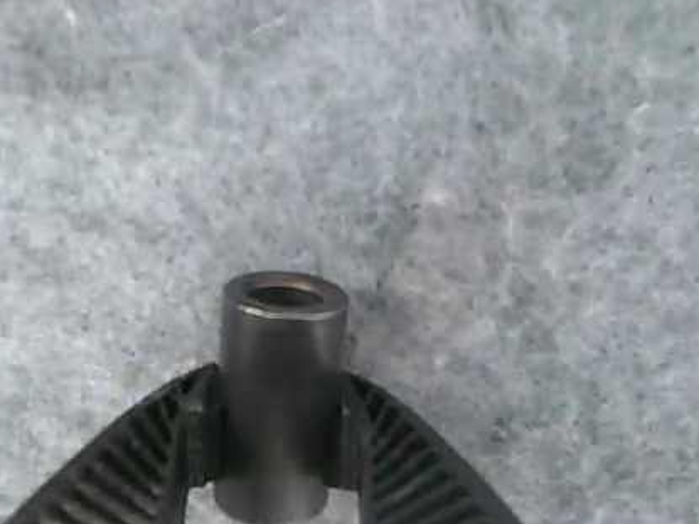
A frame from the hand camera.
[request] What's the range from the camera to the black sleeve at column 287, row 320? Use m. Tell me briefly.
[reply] 0.107 m from the camera.
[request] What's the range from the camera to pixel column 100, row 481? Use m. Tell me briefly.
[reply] 0.096 m from the camera.
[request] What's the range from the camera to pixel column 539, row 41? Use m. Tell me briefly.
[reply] 0.127 m from the camera.
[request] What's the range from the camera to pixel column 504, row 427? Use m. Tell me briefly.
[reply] 0.135 m from the camera.
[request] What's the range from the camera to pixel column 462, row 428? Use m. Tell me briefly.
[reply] 0.134 m from the camera.
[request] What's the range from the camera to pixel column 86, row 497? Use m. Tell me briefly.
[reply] 0.093 m from the camera.
